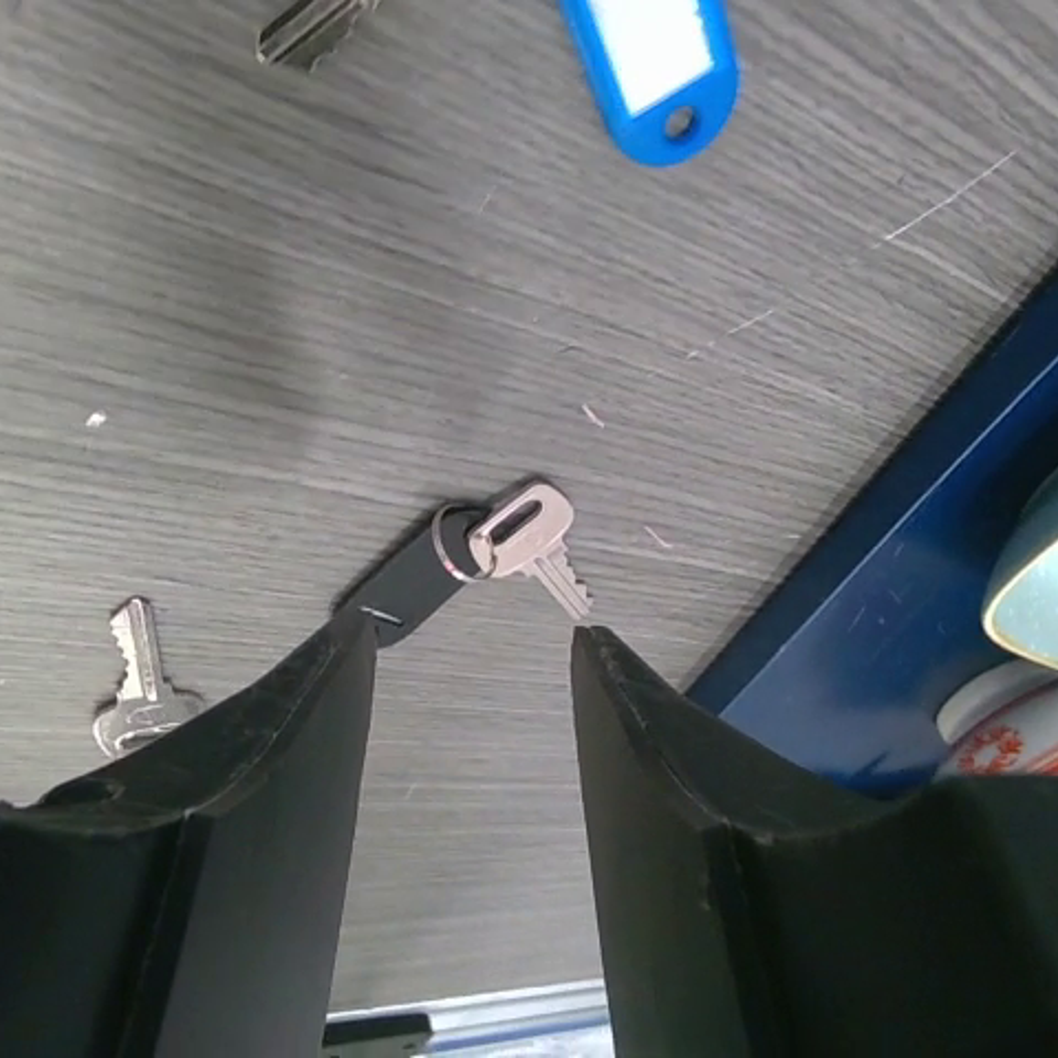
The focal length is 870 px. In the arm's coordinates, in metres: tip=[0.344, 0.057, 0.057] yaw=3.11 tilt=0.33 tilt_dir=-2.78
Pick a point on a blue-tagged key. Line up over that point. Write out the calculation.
Blue-tagged key: at (660, 56)
Going straight down, the gripper lands at: (409, 480)
Offset right in the picture ≈ 0.042 m
Offset up in the picture ≈ 0.079 m
Picture right, in the arm's axes = (cos(yaw), sin(yaw)) = (cos(3.11), sin(3.11)) = (-1.000, 0.032)
Picture up, in the arm's axes = (-sin(yaw), cos(yaw)) = (-0.032, -1.000)
Move = offset right × picture right + offset up × picture up = 0.042 × (-1.000, 0.032) + 0.079 × (-0.032, -1.000) = (-0.045, -0.078) m
Target = tip + move = (0.344, 0.057) + (-0.045, -0.078) = (0.299, -0.021) m
Length of the move = √((-0.045)² + (-0.078)²) = 0.090 m
Lined up already (within 0.02 m)? 0.090 ≥ 0.02, so no
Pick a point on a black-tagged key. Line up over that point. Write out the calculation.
Black-tagged key: at (408, 585)
Going straight down, the gripper lands at: (409, 480)
Offset right in the picture ≈ -0.002 m
Offset up in the picture ≈ -0.029 m
Picture right, in the arm's axes = (cos(yaw), sin(yaw)) = (cos(3.11), sin(3.11)) = (-1.000, 0.032)
Picture up, in the arm's axes = (-sin(yaw), cos(yaw)) = (-0.032, -1.000)
Move = offset right × picture right + offset up × picture up = -0.002 × (-1.000, 0.032) + (-0.029) × (-0.032, -1.000) = (0.003, 0.029) m
Target = tip + move = (0.344, 0.057) + (0.003, 0.029) = (0.347, 0.086) m
Length of the move = √(0.003² + 0.029²) = 0.029 m
Lined up already (within 0.02 m)? 0.029 ≥ 0.02, so no
